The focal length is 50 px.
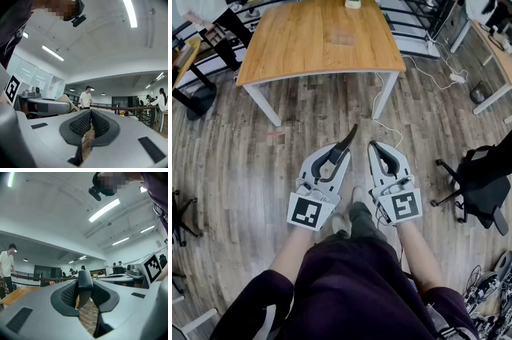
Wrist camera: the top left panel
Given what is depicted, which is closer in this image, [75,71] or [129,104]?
[75,71]

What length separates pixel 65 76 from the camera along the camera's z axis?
14.068 feet

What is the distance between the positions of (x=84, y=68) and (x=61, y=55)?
214.1 cm

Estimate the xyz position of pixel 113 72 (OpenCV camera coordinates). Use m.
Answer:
(1.282, -0.504, 1.917)

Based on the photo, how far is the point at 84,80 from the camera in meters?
2.922

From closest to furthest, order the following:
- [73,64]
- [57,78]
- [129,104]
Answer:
1. [57,78]
2. [73,64]
3. [129,104]

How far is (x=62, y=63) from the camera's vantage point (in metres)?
4.098

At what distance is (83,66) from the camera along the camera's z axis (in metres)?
3.507

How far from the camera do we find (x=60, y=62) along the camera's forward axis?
3925 mm

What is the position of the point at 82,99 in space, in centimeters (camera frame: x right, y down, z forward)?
(-8.0, 74.2, 236.4)

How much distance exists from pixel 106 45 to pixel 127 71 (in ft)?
6.132

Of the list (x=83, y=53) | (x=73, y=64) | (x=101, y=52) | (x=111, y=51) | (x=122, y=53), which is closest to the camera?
(x=122, y=53)

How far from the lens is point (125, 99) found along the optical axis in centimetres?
579.6

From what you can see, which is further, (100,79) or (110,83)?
(110,83)

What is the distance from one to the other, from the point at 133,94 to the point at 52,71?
9414 mm

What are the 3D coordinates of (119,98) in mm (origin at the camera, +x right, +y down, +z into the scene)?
(5428, 2375, 6394)

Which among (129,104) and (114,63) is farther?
(129,104)

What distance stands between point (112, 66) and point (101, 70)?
58.7 cm

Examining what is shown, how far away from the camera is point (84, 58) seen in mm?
3523

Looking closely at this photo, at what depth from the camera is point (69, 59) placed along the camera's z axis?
3812 mm

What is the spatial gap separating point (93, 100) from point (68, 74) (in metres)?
6.235

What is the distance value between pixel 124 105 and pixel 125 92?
7.055ft

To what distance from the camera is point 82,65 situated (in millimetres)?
3650
